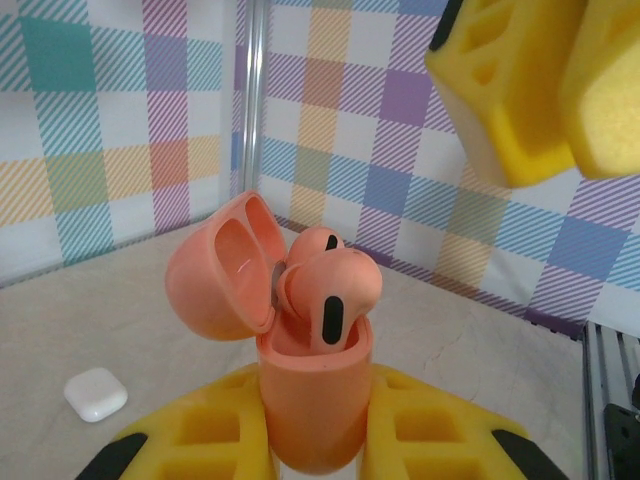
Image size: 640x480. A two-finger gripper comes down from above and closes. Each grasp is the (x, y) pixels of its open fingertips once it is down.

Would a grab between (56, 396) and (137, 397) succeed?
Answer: Yes

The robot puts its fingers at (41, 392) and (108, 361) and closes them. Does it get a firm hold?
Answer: No

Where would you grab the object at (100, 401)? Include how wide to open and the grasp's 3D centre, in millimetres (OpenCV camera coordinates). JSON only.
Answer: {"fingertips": [[61, 418], [128, 381]], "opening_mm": 66, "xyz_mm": [-218, 158, 390]}

